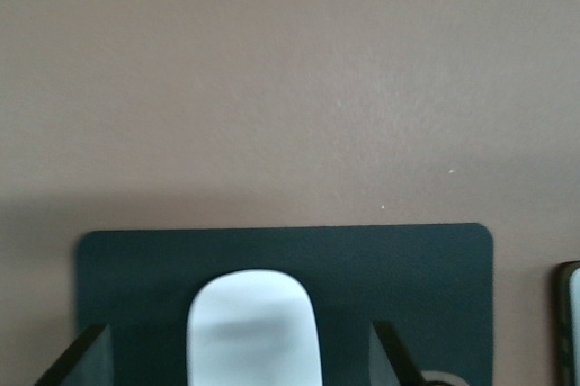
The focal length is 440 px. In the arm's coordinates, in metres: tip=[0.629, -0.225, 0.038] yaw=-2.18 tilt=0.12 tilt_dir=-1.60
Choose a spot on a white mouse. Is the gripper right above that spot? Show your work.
White mouse: pixel (253, 347)
Spot straight below the gripper: (240, 299)
Gap right in the image: about 0.005 m
Gap up in the image: about -0.021 m
Image right, in the arm's axes = (cos(yaw), sin(yaw)) = (cos(-2.18), sin(-2.18)) = (-0.572, -0.820)
Image up, in the arm's axes = (-sin(yaw), cos(yaw)) = (0.820, -0.572)
Move = gap right * image right + gap up * image up = 0.005 * (-0.572, -0.820) + (-0.021) * (0.820, -0.572) = (-0.020, 0.008) m
Goal = tip + move = (0.629, -0.225) + (-0.020, 0.008) = (0.609, -0.217) m
Distance to move = sqrt((-0.020)^2 + 0.008^2) = 0.022 m
Lined up (within 0.02 m)? 0.022 >= 0.02, so no
